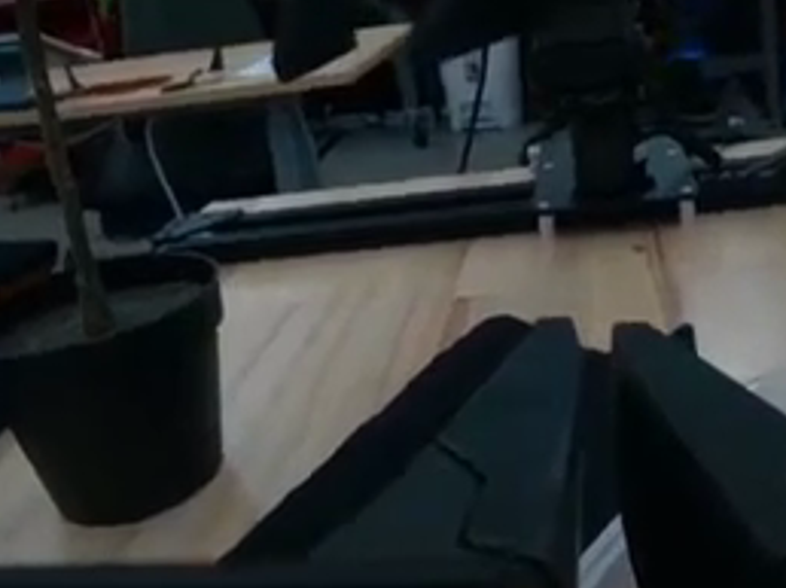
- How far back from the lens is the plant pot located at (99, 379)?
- roughly 44.1 cm
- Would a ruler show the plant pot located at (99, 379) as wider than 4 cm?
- yes
